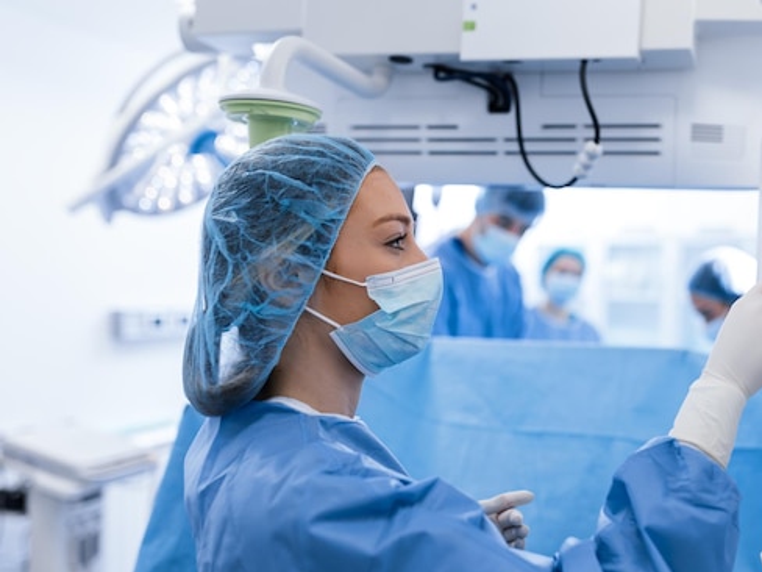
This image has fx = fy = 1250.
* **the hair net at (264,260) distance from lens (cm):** 118.7
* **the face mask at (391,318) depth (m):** 1.232
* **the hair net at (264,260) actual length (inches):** 11.3
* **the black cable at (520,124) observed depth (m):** 1.533
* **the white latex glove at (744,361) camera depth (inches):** 45.4
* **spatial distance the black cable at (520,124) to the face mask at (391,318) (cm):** 40.7
